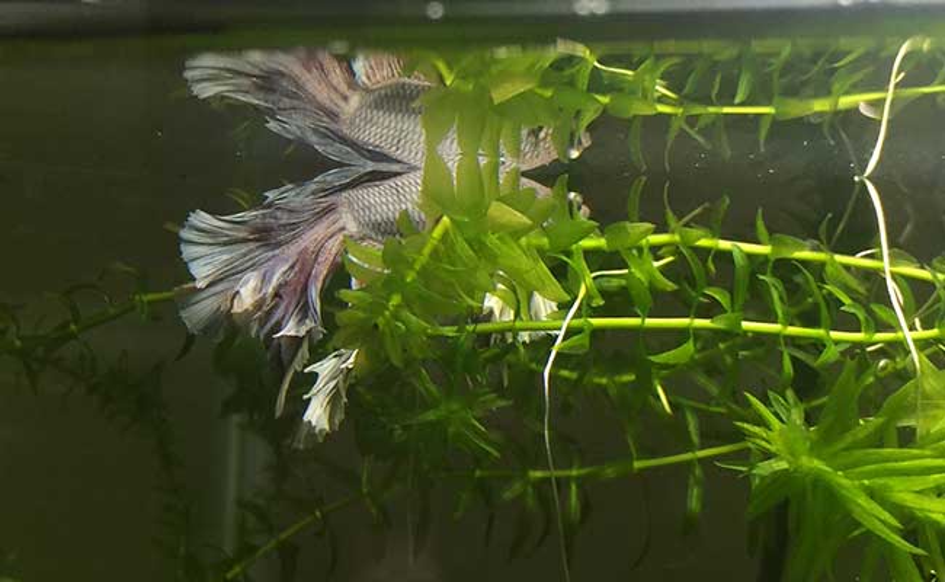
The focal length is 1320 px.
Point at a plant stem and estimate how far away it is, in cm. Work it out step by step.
Position in the image: (769, 250)
Endpoints: (580, 242), (944, 277)
Span in the image = √((944 - 580)² + (277 - 242)²) = 366 px
True span ≈ 5.2 cm
Depth = focal length × true span / span in the image = 1320 × 5.2 / 366 = 18.8 cm
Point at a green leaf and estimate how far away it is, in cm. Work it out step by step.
Position in the image: (867, 511)
Endpoints: (820, 472), (923, 553)
Span in the image = √((923 - 820)² + (553 - 472)²) = 131 px
True span ≈ 1.6 cm
Depth = focal length × true span / span in the image = 1320 × 1.6 / 131 = 16.1 cm
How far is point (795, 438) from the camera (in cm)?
16.8
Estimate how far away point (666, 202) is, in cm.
18.9
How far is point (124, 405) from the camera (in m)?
0.203
